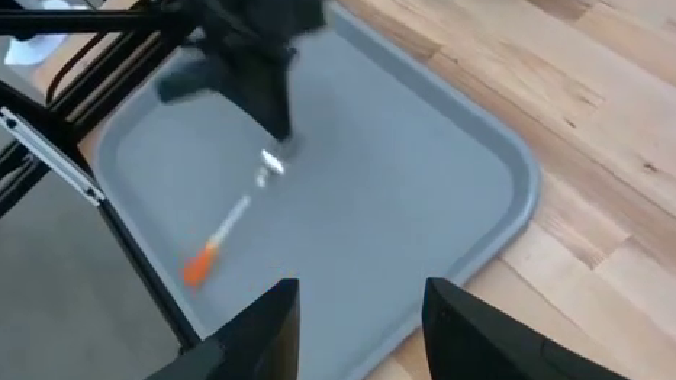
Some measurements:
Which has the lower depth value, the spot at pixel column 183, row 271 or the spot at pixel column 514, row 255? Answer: the spot at pixel column 514, row 255
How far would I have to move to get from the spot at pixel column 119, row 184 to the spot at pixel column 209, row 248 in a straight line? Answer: 6.1 inches
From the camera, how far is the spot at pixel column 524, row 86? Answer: 19.2 inches
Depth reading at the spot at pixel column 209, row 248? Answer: 19.5 inches
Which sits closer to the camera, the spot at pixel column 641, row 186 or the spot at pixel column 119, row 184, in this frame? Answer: the spot at pixel column 641, row 186
